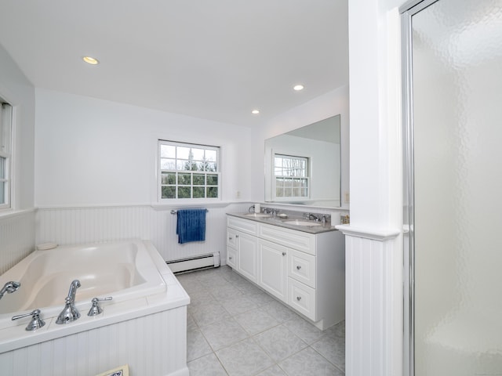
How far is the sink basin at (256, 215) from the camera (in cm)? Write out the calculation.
Opposite edges: (245, 215), (270, 216)
Actual span ≈ 37.1 cm
Span in the image = sqrt((270 - 245)^2 + (216 - 215)^2) = 25 px
Focal length ≈ 210 px
Distance from the camera = focal length * actual span / span in the image = 210 * 37.1 / 25 = 311.6 cm
